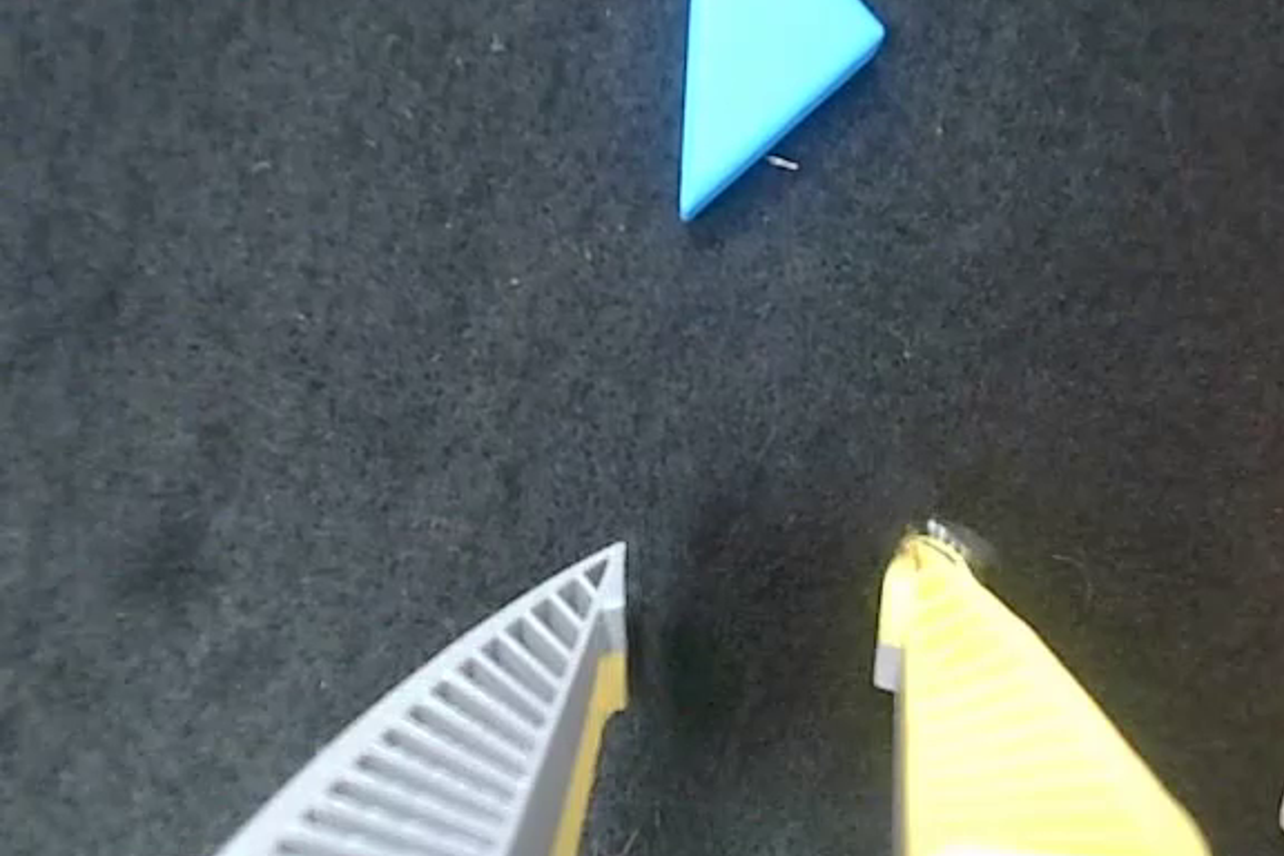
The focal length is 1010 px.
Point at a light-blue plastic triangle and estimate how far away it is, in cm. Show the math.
Pixel: (761, 45)
Edges: (685, 58), (861, 67)
Span in the image = √((861 − 685)² + (67 − 58)²) = 176 px
Physical span ≈ 2.3 cm
Distance from the camera = focal length × physical span ÷ span in the image = 1010 × 2.3 ÷ 176 = 13.2 cm
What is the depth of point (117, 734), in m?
0.142
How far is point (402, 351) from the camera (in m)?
0.140
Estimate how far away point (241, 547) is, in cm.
14.1
